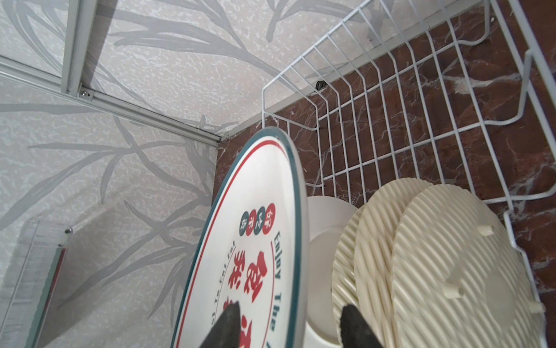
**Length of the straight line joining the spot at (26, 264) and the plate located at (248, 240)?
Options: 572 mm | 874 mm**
572 mm

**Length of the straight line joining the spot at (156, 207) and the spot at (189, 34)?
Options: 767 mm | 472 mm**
472 mm

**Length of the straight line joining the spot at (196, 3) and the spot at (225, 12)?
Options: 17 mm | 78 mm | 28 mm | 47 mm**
47 mm

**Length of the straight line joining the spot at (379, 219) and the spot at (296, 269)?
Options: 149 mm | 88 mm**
149 mm

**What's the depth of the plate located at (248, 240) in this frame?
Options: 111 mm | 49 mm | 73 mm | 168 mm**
168 mm

